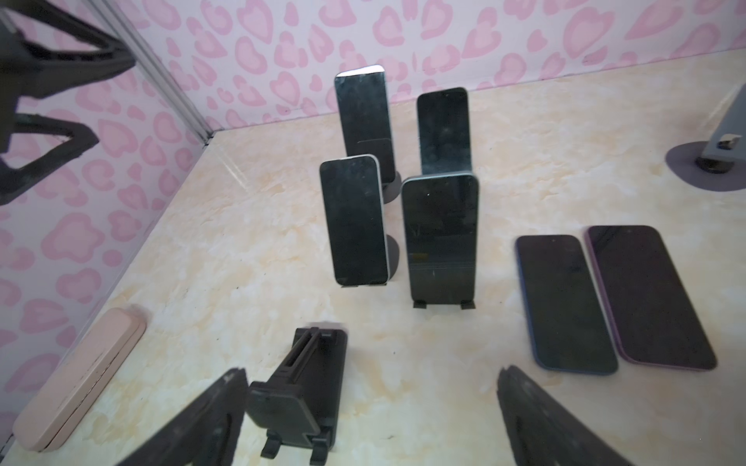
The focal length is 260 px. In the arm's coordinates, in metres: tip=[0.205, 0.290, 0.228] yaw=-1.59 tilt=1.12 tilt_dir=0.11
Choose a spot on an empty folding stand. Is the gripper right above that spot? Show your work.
Empty folding stand: at (298, 387)
Where the gripper would land: (424, 418)
Gap right in the picture: about -0.101 m
Gap up in the picture: about 0.020 m
Picture right, in the arm's axes = (cos(yaw), sin(yaw)) = (cos(-1.59), sin(-1.59)) = (-0.019, -1.000)
Picture up, in the arm's axes = (-sin(yaw), cos(yaw)) = (1.000, -0.019)
Move = gap right * picture right + gap up * picture up = -0.101 * (-0.019, -1.000) + 0.020 * (1.000, -0.019) = (0.022, 0.101) m
New position = tip + move = (0.205, 0.290) + (0.022, 0.101) = (0.227, 0.391) m
Distance to move = sqrt(0.022^2 + 0.101^2) = 0.103 m
Lined up (within 0.02 m)? 0.103 >= 0.02, so no
